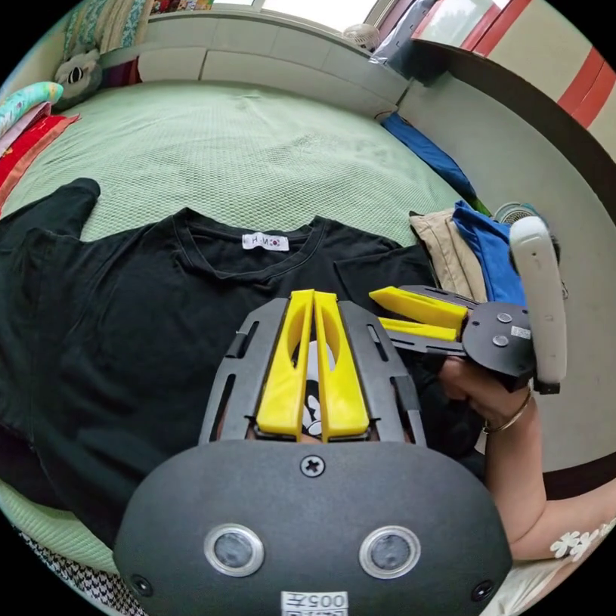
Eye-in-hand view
Question: Judge whether the surface at (205,203) lies more than 650 mm away from the camera.
Answer: No.

Question: What is the depth value of the surface at (179,273)?
Answer: 269 mm.

Question: what is distance of the surface at (335,255) to the camera
Answer: 378 mm.

Question: Distance of the surface at (345,239) from the lens?
Answer: 402 mm.

Question: How far back from the lens is the surface at (311,150)?
Answer: 582 mm.

